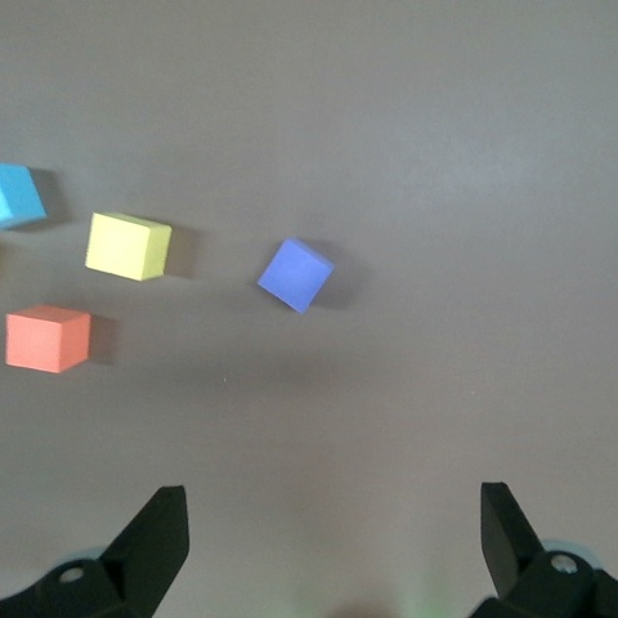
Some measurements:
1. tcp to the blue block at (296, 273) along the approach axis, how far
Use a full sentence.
For the fingertips to be even with the blue block at (296, 273), the arm must advance 0.390 m.
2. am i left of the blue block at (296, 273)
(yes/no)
no
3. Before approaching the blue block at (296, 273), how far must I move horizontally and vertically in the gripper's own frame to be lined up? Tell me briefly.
Shift 0.063 m left and 0.056 m up.
